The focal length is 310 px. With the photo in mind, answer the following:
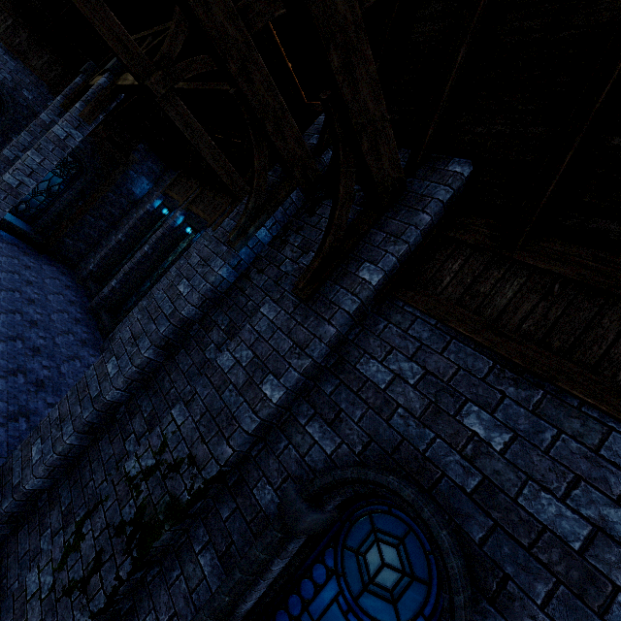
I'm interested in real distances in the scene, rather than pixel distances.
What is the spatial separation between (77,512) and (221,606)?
2599 mm

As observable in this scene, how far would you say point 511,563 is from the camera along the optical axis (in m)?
1.93

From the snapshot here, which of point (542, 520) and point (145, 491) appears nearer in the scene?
point (542, 520)

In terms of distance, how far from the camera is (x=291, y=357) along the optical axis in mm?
3061

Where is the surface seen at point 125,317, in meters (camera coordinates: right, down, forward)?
(-6.92, 0.27, 11.62)

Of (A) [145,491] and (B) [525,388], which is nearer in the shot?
(B) [525,388]

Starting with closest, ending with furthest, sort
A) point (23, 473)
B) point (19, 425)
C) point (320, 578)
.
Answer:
point (320, 578), point (23, 473), point (19, 425)

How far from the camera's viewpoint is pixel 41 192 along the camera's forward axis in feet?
45.6

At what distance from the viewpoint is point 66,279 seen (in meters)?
13.9

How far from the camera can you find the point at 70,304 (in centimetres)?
1220

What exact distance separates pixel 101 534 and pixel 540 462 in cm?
397

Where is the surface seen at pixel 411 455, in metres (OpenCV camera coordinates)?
(0.80, 1.15, 2.45)

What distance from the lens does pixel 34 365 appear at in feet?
25.9

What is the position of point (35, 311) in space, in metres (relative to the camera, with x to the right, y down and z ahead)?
(-8.82, 0.05, 9.96)

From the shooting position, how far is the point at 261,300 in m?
4.06

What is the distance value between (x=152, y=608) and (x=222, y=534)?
0.91 metres

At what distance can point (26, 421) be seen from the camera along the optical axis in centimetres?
635

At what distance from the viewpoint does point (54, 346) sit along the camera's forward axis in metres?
9.15

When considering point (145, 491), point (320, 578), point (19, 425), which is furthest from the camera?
point (19, 425)

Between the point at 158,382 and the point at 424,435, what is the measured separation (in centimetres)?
344

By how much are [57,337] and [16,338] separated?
4.70 feet

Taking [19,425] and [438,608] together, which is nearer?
[438,608]

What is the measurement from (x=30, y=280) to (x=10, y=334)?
4.39m
